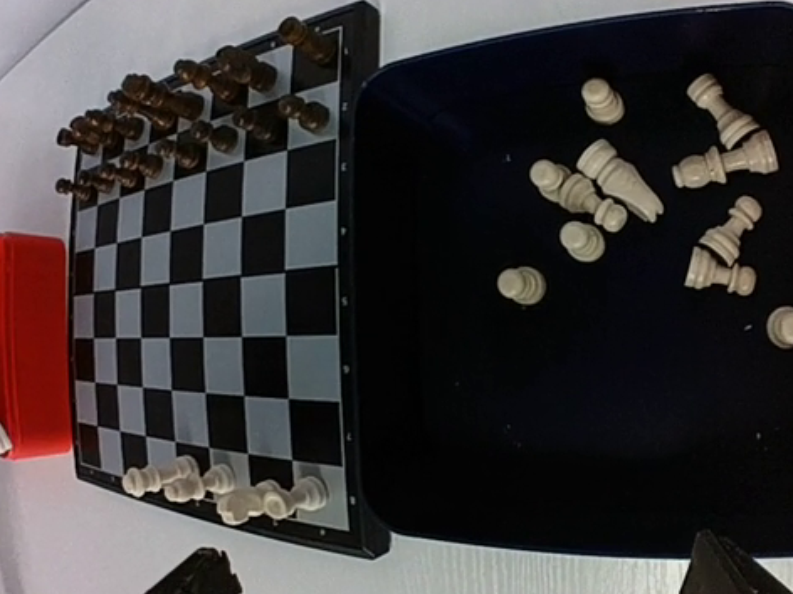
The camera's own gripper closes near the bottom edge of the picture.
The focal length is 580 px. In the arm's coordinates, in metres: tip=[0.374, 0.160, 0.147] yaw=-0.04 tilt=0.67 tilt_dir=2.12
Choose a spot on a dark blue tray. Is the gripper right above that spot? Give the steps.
Dark blue tray: at (619, 416)
Spot straight below the gripper: (604, 441)
Error right in the picture ≈ 0.006 m
Error up in the picture ≈ 0.010 m
Picture right, in the arm's axes = (cos(yaw), sin(yaw)) = (cos(-0.04), sin(-0.04)) = (0.999, -0.040)
Picture up, in the arm's axes = (-sin(yaw), cos(yaw)) = (0.040, 0.999)
Move = error right · picture right + error up · picture up = 0.006 · (0.999, -0.040) + 0.010 · (0.040, 0.999) = (0.006, 0.010) m
Target = tip + move = (0.374, 0.160) + (0.006, 0.010) = (0.380, 0.170) m
Length of the move = √(0.006² + 0.010²) = 0.012 m
Lined up (within 0.02 m)? 0.012 < 0.02, so yes
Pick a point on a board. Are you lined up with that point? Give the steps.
Board: at (212, 336)
Spot straight below the gripper: (604, 441)
Error right in the picture ≈ -0.209 m
Error up in the picture ≈ 0.045 m
Picture right, in the arm's axes = (cos(yaw), sin(yaw)) = (cos(-0.04), sin(-0.04)) = (0.999, -0.040)
Picture up, in the arm's axes = (-sin(yaw), cos(yaw)) = (0.040, 0.999)
Move = error right · picture right + error up · picture up = -0.209 · (0.999, -0.040) + 0.045 · (0.040, 0.999) = (-0.207, 0.053) m
Target = tip + move = (0.374, 0.160) + (-0.207, 0.053) = (0.167, 0.213) m
Length of the move = √((-0.207)² + 0.053²) = 0.214 m
Lined up (within 0.02 m)? 0.214 ≥ 0.02, so no
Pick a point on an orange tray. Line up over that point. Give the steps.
Orange tray: at (7, 324)
Spot straight below the gripper: (604, 441)
Error right in the picture ≈ -0.420 m
Error up in the picture ≈ 0.051 m
Picture right, in the arm's axes = (cos(yaw), sin(yaw)) = (cos(-0.04), sin(-0.04)) = (0.999, -0.040)
Picture up, in the arm's axes = (-sin(yaw), cos(yaw)) = (0.040, 0.999)
Move = error right · picture right + error up · picture up = -0.420 · (0.999, -0.040) + 0.051 · (0.040, 0.999) = (-0.418, 0.068) m
Target = tip + move = (0.374, 0.160) + (-0.418, 0.068) = (-0.044, 0.228) m
Length of the move = √((-0.418)² + 0.068²) = 0.423 m
Lined up before the move (within 0.02 m)? 0.423 ≥ 0.02, so no
